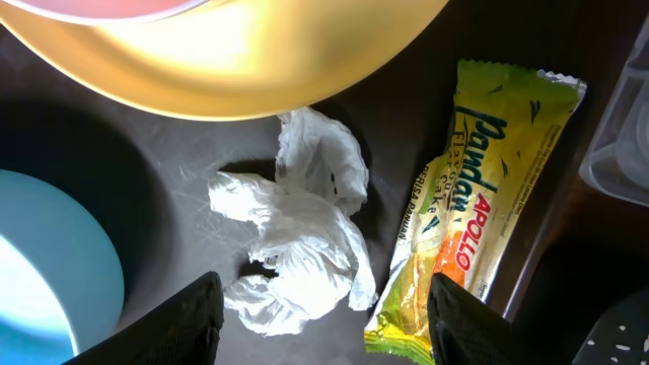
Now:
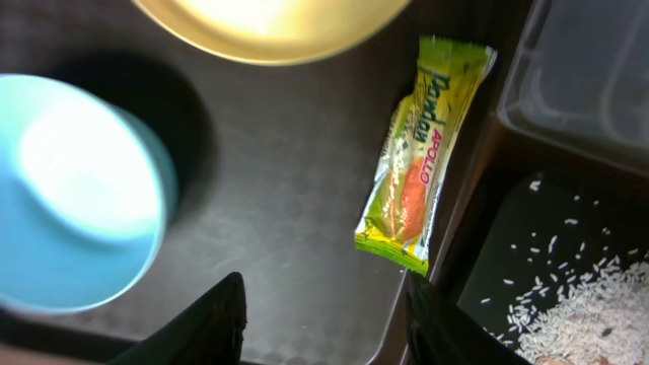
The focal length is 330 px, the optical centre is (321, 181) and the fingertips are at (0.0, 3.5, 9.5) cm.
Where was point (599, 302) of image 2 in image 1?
out of view
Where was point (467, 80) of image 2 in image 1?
[539, 134]
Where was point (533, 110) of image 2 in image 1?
[639, 166]
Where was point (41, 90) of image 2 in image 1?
out of view
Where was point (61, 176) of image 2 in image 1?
out of view
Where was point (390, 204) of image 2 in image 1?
[414, 292]
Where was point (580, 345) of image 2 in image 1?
out of view
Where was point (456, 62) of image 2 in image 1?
[517, 98]
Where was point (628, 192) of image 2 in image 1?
out of view
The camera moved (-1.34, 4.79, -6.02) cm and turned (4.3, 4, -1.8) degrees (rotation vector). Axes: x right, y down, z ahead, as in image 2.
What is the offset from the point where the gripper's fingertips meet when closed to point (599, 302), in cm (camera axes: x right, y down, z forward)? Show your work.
Same point in image 1: out of view, so can't triangulate
Depth by eye: about 22.5 cm
Right of the camera: about 19.2 cm
Down from the camera: about 8.4 cm
Offset = (right, down, depth) - fingertips = (19.2, 8.4, 22.5) - (0.0, 3.5, 9.5) = (19.2, 4.9, 13.0) cm
If I closed now, would that point be between the fingertips? no
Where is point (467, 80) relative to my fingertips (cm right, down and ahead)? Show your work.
Same point in image 1: (539, 134)
Lens distortion: small
Without the rotation = (539, 134) rotated by (-4.3, -4, 1.8) degrees = (507, 167)
Shift in y = 167 - 80 = 87 px
Pixels from centre = 167 - 181 = -14 px
Depth = (focal length * move down - pixels from centre * move ahead) / shift = (330 * 4.79 - (-14) * (-6.02)) / 87 = (1580.7 - 84.28) / 87 = 1496.42 / 87 = 17.2 cm
Right of the camera = (x - centre x) * depth / focal length = (467 - 321) * 17.2 / 330 = 7.6 cm
Down from the camera = (y - centre y) * depth / focal length = (80 - 181) * 17.2 / 330 = -5.3 cm
Offset = (right, down, depth) - fingertips = (7.6, -5.3, 17.2) - (0.0, 3.5, 9.5) = (7.6, -8.8, 7.7) cm
If I closed now, would that point be between the fingertips? no
